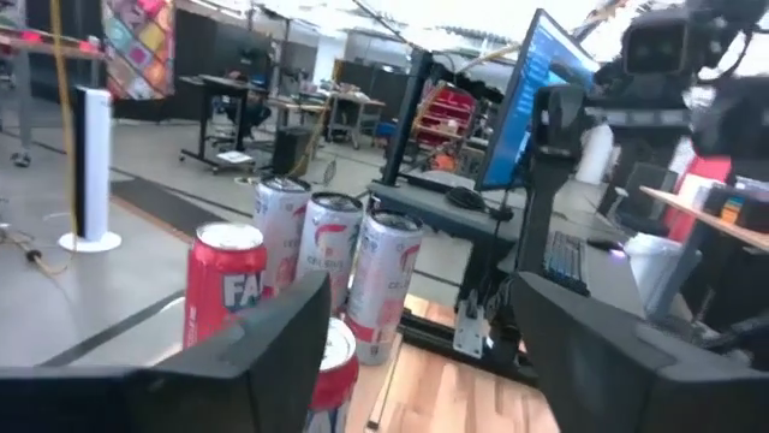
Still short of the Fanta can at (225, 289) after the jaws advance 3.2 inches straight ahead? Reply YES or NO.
YES.

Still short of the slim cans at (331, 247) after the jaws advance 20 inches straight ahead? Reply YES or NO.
NO.

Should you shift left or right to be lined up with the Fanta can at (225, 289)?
left

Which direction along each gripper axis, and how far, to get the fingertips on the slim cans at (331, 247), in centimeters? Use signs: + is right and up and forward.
(-6.6, -9.8, 25.0)

